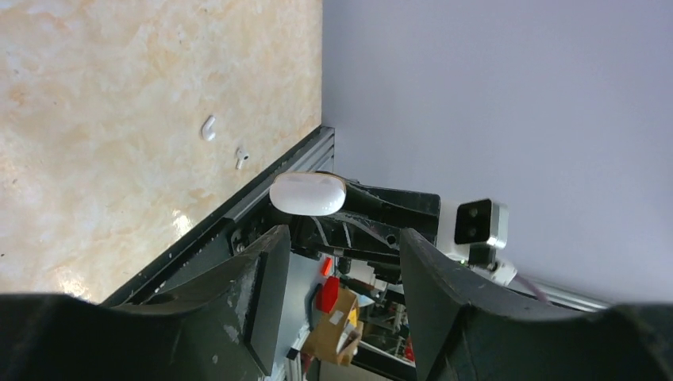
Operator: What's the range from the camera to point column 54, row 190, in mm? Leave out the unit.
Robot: 278
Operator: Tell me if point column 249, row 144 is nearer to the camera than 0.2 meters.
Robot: no
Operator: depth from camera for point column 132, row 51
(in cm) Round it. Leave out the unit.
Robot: 31
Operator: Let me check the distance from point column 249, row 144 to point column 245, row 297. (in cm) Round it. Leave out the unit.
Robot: 46
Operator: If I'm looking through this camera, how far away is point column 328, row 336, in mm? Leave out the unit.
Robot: 3166
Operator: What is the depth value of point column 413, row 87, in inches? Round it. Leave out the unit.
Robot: 28
